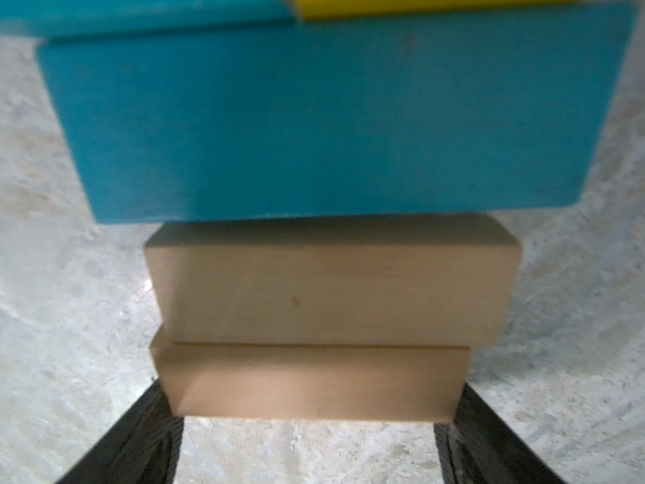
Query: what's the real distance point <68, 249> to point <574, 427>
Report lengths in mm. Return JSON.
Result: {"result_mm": 165}
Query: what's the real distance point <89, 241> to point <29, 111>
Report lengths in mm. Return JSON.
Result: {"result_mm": 30}
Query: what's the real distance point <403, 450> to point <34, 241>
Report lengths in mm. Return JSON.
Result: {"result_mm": 129}
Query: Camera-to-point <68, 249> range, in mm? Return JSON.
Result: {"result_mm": 77}
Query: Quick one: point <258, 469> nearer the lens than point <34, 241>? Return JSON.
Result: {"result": false}
